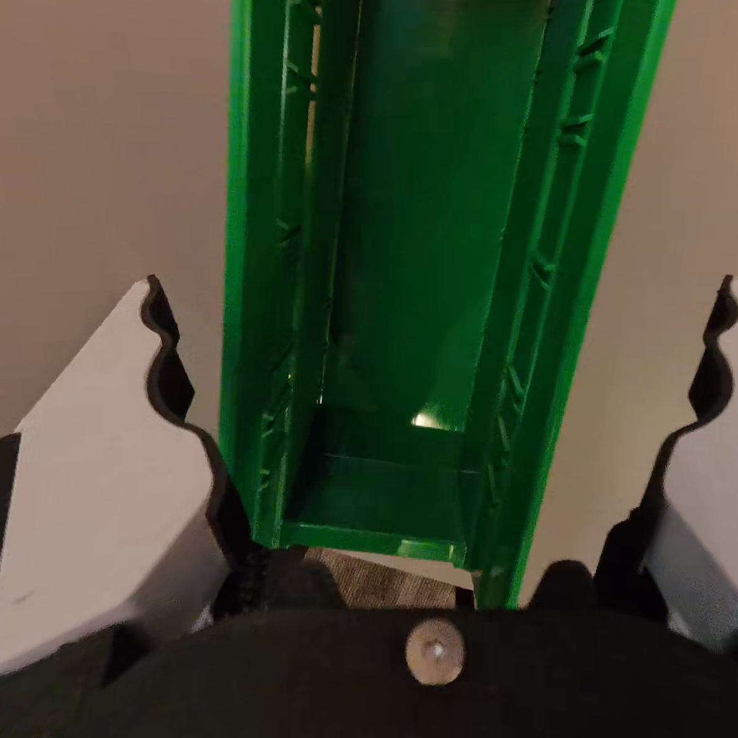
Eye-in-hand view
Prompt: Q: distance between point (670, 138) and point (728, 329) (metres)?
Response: 0.208 metres

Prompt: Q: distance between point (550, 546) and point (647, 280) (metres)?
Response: 0.202 metres

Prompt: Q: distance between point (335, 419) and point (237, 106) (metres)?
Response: 0.175 metres

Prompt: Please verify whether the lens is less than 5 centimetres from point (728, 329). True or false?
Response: false

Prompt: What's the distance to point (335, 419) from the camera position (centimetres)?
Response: 27.2 centimetres

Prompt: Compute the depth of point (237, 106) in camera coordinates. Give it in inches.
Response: 4.8 inches

